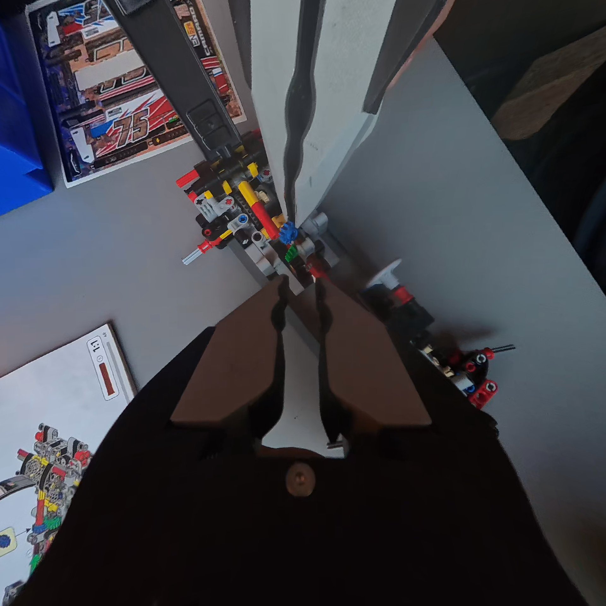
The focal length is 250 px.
**Where along the depth axis is the green gear near column 291, row 253, counting from the camera in metres? Answer in a sentence.**
The image puts the green gear near column 291, row 253 at a depth of 0.159 meters.

**The blue bin near column 16, row 131 is it farther from camera than the sticker sheet near column 108, row 98?**
no

**How far does the blue bin near column 16, row 131 sit from the sticker sheet near column 108, row 98 in metres? Answer in a sentence.**
Measured point to point, the sticker sheet near column 108, row 98 and the blue bin near column 16, row 131 are 0.079 meters apart.

**Relative to the camera, is pixel column 475, row 152 nearer than pixel column 541, row 29?**
yes

**Length of the straight line joining pixel column 588, row 584 and the green gear near column 291, row 253 in metres? Reply in plain English.**
Straight-line distance, pixel column 588, row 584 to the green gear near column 291, row 253: 0.264 meters.

**Could you estimate how far pixel column 223, row 293 is from the camera in metres? Answer in a sentence.**
Along the camera's viewing axis, pixel column 223, row 293 is 0.191 meters out.

**From where this photo was taken, how far away is pixel column 588, row 584 in metres? Answer in a sentence.**
Seen from the camera, pixel column 588, row 584 lies at a depth of 0.149 meters.

**Which sits closer to the camera, pixel column 97, row 11 or pixel column 246, row 419, in this frame? Answer in a sentence.**
Looking at pixel column 97, row 11 and pixel column 246, row 419, the camera sits closer to pixel column 246, row 419.

